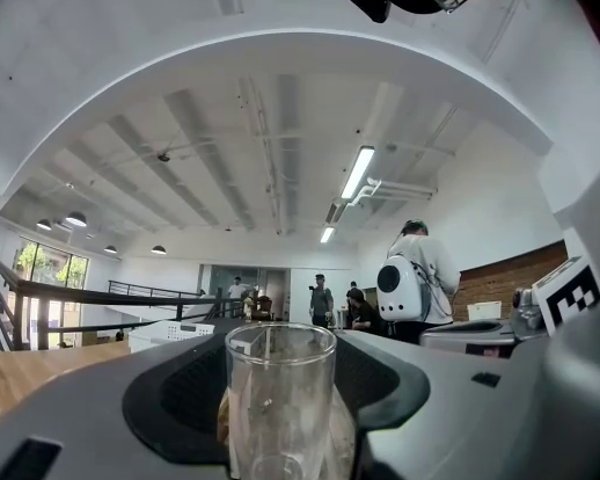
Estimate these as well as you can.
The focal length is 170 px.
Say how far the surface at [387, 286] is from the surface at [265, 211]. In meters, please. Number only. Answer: 4.78
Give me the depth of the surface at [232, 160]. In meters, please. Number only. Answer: 3.24
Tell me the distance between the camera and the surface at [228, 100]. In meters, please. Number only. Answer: 1.99
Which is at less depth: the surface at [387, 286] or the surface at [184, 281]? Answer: surface at [387, 286]
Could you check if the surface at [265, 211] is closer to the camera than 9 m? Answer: Yes.
